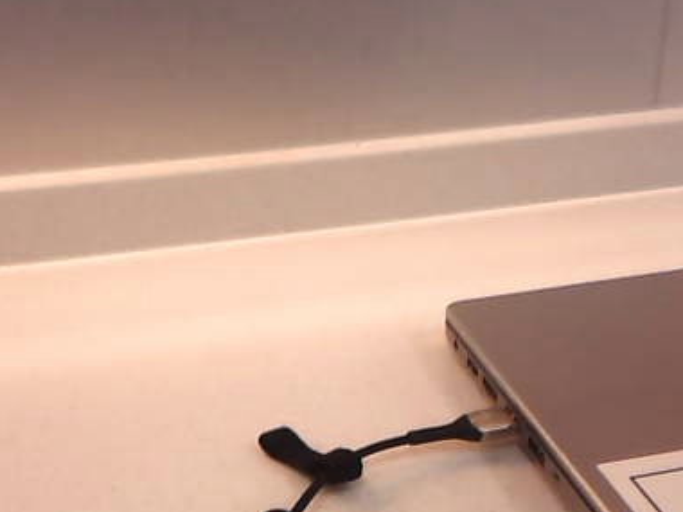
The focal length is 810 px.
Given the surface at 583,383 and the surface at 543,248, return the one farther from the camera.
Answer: the surface at 543,248
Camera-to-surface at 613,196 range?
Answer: 568mm
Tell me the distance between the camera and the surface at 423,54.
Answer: 519mm
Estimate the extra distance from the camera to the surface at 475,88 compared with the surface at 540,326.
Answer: 181mm
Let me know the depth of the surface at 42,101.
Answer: 482mm
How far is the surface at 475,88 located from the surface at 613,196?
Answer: 125mm
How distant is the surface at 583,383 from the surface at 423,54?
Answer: 275mm
